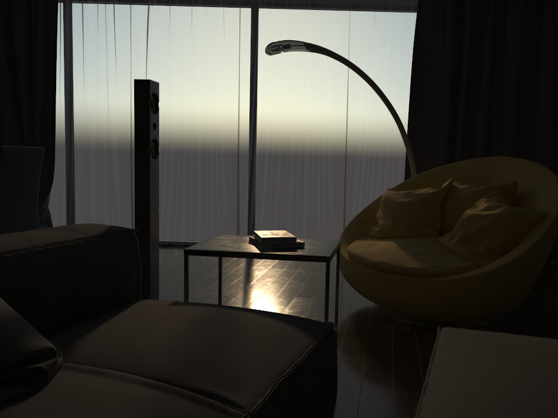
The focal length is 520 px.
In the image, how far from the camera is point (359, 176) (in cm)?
520

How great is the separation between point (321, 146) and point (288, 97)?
23.4 inches

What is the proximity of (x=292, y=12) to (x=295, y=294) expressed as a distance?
9.77 feet

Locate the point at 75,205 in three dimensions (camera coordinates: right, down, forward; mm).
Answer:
(-2079, -40, 5599)

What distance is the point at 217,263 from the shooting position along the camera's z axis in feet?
15.3

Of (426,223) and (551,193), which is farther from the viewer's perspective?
(426,223)

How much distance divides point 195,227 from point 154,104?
311cm

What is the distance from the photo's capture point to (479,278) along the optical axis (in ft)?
8.33

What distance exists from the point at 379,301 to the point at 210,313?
5.15 ft

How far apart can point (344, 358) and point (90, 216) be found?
12.7 feet

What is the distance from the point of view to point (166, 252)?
5.15m

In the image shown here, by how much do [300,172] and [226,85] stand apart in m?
1.15

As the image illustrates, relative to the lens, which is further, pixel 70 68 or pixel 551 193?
pixel 70 68

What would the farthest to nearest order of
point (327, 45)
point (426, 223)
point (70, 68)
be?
point (70, 68), point (327, 45), point (426, 223)

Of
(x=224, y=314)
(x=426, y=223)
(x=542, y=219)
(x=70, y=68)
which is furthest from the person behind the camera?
(x=70, y=68)

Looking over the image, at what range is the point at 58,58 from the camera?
553cm

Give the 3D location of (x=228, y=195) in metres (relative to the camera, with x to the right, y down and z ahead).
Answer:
(-0.52, -0.14, 5.43)

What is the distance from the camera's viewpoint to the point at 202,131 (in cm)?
541

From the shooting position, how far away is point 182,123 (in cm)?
539

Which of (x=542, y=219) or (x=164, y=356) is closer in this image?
(x=164, y=356)

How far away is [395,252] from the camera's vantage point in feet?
9.86

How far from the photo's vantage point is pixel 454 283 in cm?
259

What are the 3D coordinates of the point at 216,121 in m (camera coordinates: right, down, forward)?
(-0.62, -0.89, 5.33)
